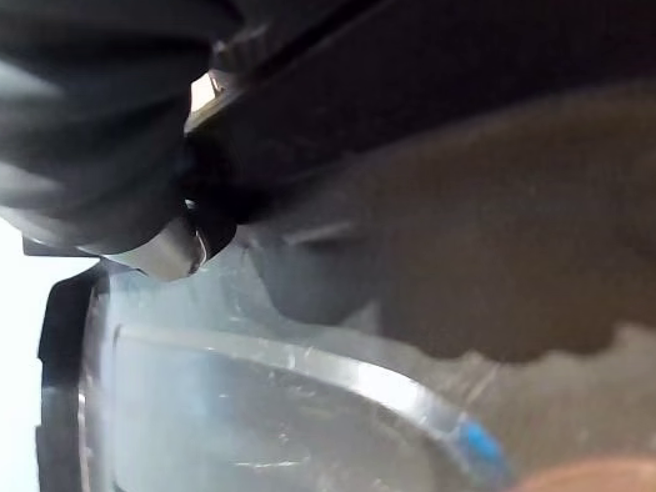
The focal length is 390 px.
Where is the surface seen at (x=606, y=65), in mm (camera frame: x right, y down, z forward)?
(47, -31, 72)

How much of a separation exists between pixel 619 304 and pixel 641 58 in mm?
41

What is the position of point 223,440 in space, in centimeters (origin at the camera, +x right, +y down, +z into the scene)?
(-3.6, 6.6, 13.2)

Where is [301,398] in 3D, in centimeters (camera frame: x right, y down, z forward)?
(-0.7, 4.2, 10.9)

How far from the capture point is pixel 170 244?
9.5 cm

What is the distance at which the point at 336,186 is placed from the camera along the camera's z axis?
103 millimetres

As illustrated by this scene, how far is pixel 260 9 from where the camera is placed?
60 millimetres

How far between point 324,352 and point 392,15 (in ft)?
0.256

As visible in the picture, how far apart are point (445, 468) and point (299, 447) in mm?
42

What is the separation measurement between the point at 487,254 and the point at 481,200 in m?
0.011

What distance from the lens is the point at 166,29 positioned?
49mm

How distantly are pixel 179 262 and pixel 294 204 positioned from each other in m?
0.035

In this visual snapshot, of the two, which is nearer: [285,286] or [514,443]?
[514,443]

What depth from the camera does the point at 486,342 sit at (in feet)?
0.272

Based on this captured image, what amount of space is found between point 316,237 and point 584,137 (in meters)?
0.061

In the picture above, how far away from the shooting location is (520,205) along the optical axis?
0.086 meters

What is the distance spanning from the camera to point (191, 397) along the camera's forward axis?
14.3 centimetres

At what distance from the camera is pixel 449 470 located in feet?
0.283

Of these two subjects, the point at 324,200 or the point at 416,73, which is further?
the point at 324,200

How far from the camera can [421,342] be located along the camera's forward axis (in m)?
0.090

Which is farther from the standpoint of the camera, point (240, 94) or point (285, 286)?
point (285, 286)
